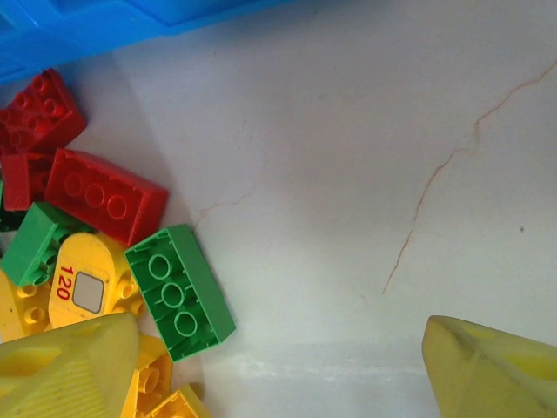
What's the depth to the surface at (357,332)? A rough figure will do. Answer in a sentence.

Its depth is about 17 cm.

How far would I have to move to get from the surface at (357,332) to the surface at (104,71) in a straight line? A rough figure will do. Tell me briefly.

21 cm or so.

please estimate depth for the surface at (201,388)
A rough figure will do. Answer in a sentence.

It's roughly 20 cm from the lens.

